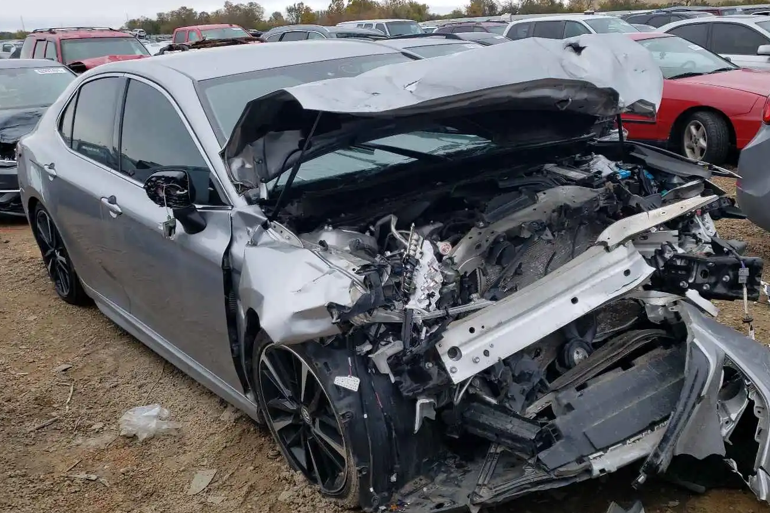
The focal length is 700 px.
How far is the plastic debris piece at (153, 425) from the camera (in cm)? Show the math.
Edge pixels: (120, 434), (180, 423)
Actual span ≈ 32.2 cm
Apparent span = √((180 - 120)² + (434 - 423)²) = 61 px
Distance = focal length × actual span / apparent span = 700 × 32.2 / 61 = 369.5 cm
